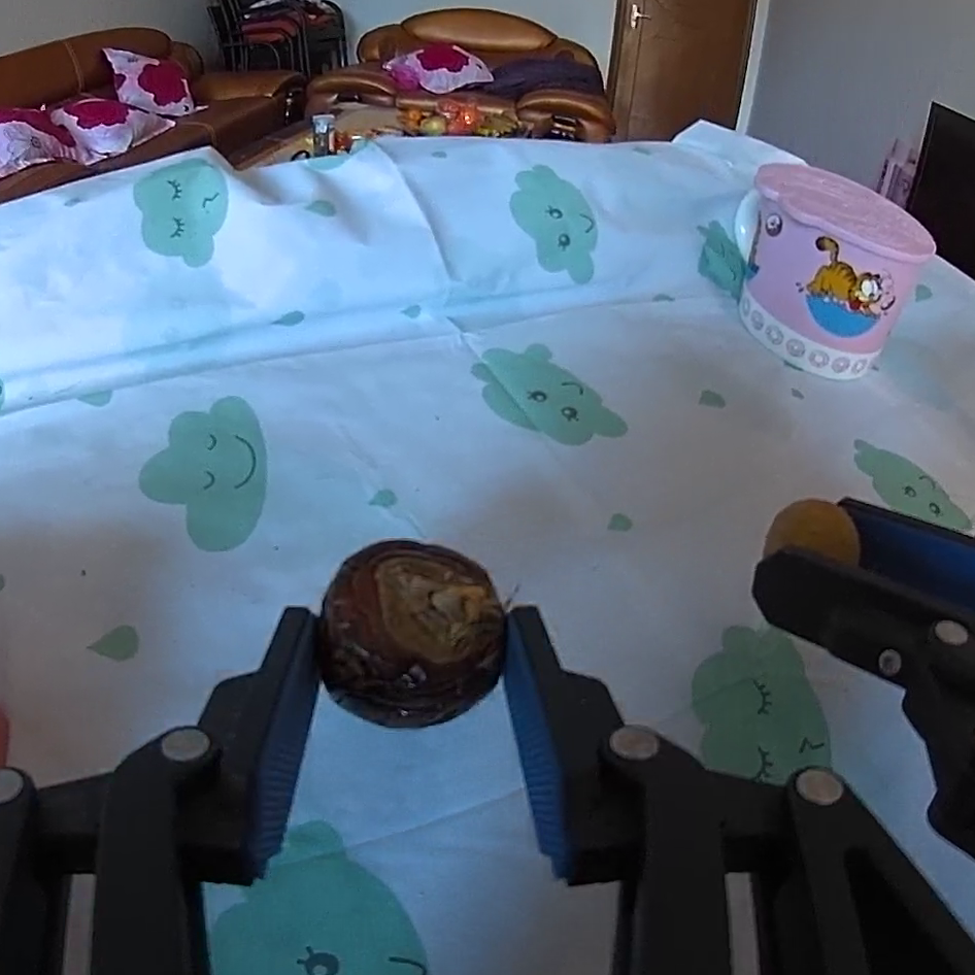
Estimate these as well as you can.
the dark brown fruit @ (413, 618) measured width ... 1.3 inches
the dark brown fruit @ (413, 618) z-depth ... 4.2 inches
